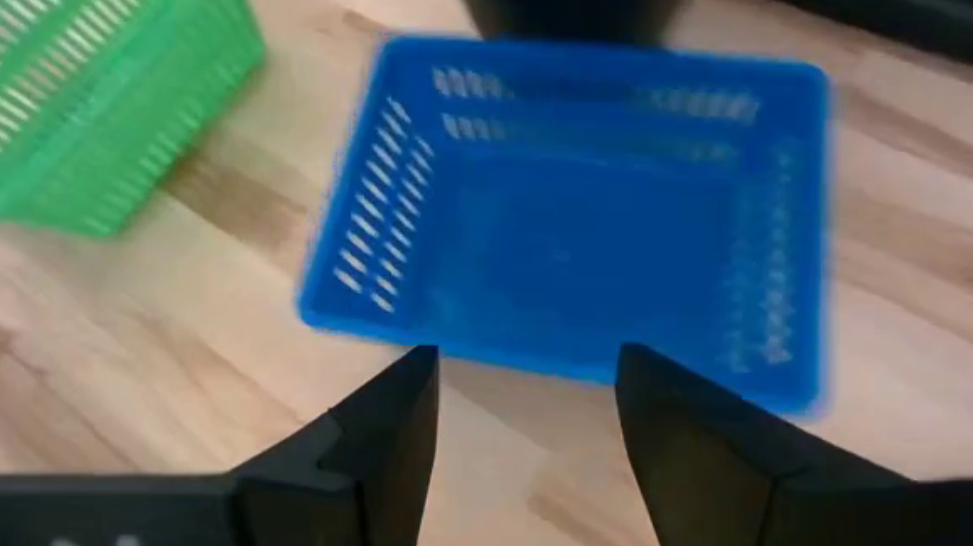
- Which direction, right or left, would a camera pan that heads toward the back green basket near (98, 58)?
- left
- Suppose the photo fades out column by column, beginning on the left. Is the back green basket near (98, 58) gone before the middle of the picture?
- yes
